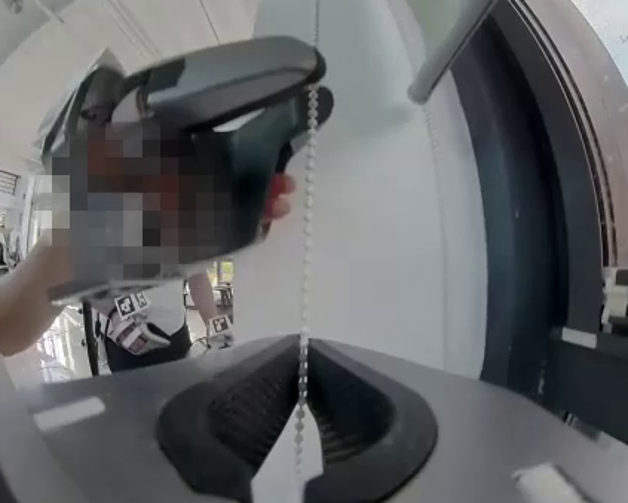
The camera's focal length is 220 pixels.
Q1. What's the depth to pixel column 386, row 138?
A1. 181 mm

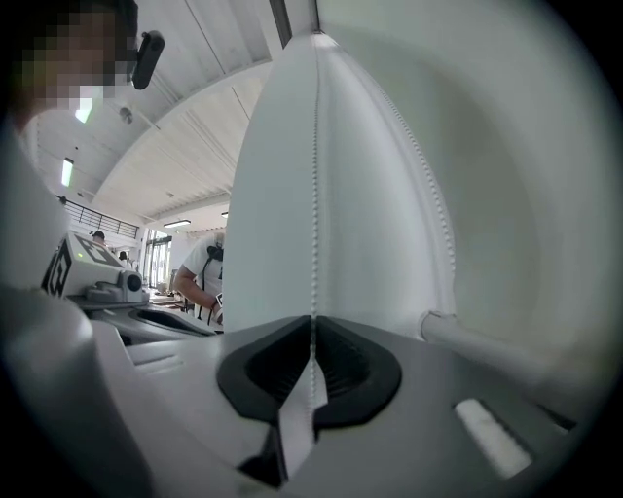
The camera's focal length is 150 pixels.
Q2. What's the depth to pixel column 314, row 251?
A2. 124 mm

